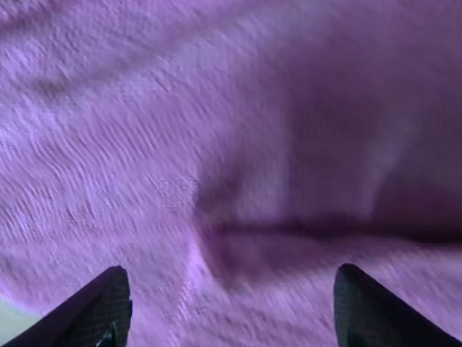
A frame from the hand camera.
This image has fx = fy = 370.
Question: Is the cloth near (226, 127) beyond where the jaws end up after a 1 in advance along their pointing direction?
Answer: yes

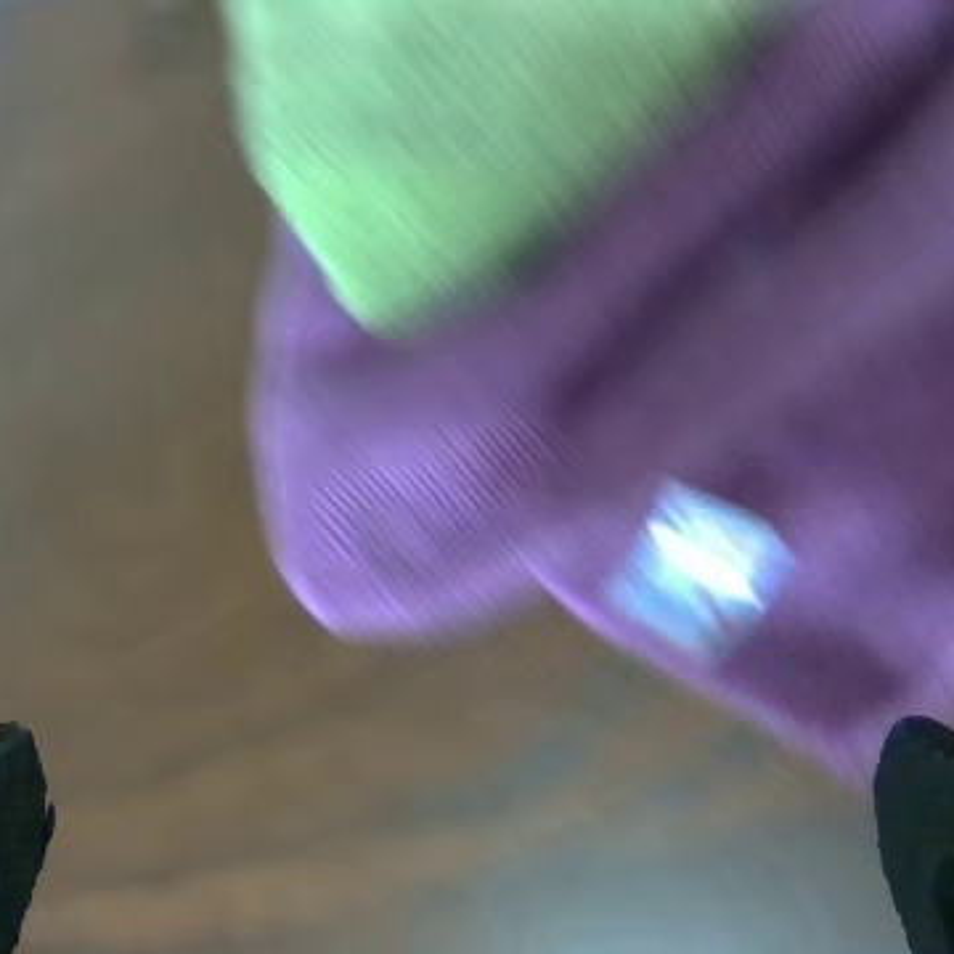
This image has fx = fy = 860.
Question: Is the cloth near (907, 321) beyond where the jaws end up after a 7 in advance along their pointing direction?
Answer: no

